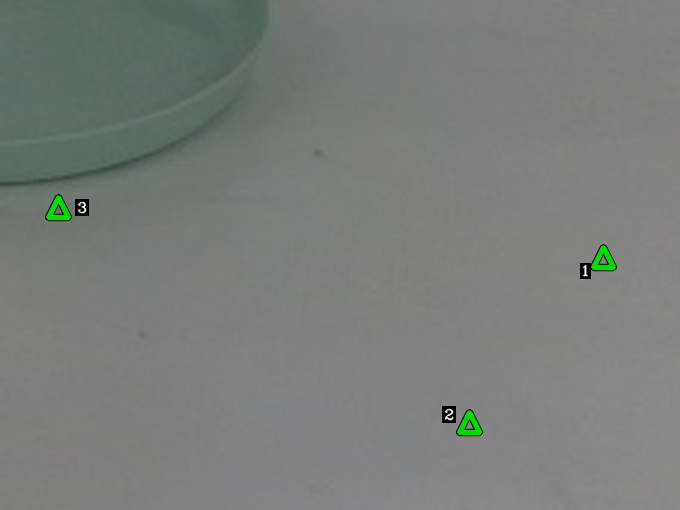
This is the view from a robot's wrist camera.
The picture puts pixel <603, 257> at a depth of forty centimetres.
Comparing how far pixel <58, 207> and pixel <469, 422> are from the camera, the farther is pixel <58, 207>.
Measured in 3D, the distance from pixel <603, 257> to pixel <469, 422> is eight centimetres.
